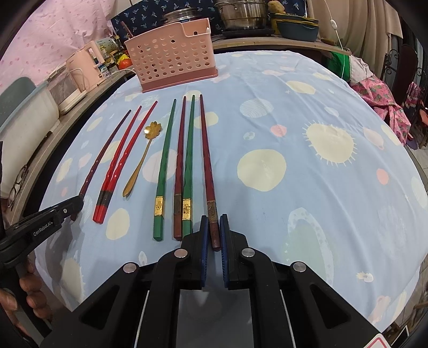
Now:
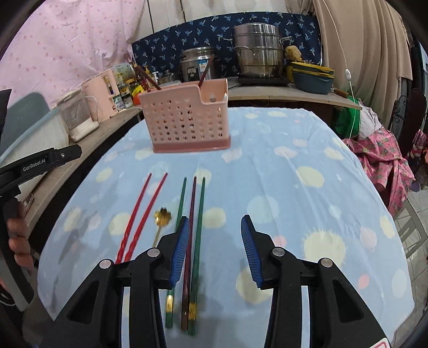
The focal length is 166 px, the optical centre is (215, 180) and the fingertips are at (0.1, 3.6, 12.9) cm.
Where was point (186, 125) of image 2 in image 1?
[172, 60]
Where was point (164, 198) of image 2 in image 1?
[154, 118]
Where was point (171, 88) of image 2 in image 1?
[155, 28]
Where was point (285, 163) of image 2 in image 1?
[274, 78]
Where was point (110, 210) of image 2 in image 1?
[100, 145]
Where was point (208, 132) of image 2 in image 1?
[194, 62]
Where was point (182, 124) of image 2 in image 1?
[168, 59]
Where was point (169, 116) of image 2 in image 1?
[156, 54]
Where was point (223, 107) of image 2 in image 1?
[206, 38]
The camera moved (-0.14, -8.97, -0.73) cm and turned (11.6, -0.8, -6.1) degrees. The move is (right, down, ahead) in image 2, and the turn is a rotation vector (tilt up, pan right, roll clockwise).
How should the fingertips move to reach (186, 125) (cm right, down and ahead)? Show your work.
In image 1: (172, 60)
Lens distortion: too large to triangulate
Estimated depth ≈ 32.7 cm
Right of the camera ≈ -5.9 cm
Down from the camera ≈ -11.2 cm
From the fingertips = (right, down, depth) - fingertips = (-5.9, -11.2, 32.7) - (0.1, 3.6, 12.9) = (-6.0, -14.8, 19.8) cm
Between the fingers? no
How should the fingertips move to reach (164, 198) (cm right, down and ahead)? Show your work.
In image 1: (154, 118)
Lens distortion: too large to triangulate
Estimated depth ≈ 26.7 cm
Right of the camera ≈ -8.4 cm
Down from the camera ≈ 3.1 cm
From the fingertips = (right, down, depth) - fingertips = (-8.4, 3.1, 26.7) - (0.1, 3.6, 12.9) = (-8.5, -0.5, 13.8) cm
Between the fingers? no
